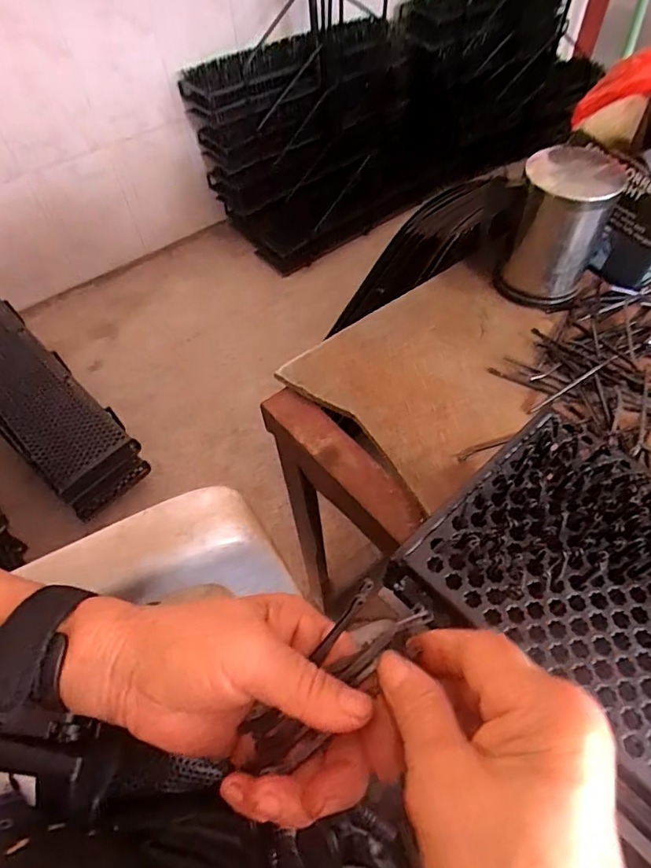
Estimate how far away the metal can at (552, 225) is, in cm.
46.7
